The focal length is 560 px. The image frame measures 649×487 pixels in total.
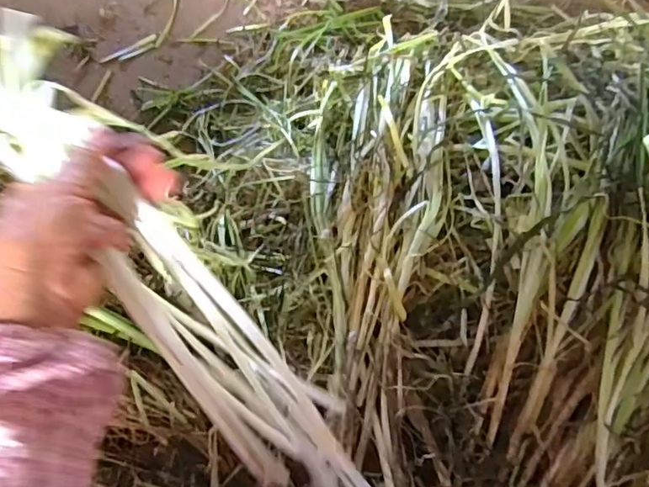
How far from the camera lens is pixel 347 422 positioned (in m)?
0.58

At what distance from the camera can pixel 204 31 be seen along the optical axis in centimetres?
100.8

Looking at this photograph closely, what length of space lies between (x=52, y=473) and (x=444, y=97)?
541 mm

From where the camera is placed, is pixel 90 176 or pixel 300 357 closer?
pixel 90 176

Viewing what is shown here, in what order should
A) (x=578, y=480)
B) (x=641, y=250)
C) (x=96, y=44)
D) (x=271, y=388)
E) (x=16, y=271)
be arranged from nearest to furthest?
(x=16, y=271), (x=271, y=388), (x=641, y=250), (x=578, y=480), (x=96, y=44)

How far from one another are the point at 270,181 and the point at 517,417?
405 mm

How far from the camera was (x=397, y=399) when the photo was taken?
57.4cm

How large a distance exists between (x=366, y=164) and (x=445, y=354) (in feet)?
0.74

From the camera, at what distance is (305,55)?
96.4cm

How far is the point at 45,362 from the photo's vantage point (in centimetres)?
25.6

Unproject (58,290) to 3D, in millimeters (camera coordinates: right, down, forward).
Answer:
(-135, 24, 275)

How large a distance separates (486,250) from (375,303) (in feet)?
0.41

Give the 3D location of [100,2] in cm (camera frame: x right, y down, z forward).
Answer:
(-42.2, -45.4, 102.4)

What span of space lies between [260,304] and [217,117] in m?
0.38

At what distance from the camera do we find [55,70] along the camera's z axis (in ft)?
2.98

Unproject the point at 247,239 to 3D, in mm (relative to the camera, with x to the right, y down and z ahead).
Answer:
(-101, -6, 718)

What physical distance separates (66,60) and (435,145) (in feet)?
2.25

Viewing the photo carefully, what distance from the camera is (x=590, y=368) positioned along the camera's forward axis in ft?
1.73

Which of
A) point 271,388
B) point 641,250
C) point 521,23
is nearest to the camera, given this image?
point 271,388

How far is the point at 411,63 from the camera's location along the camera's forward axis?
684 mm

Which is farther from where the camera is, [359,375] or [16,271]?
[359,375]

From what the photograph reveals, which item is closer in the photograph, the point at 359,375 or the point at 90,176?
the point at 90,176

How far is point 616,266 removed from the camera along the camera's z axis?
0.51 metres
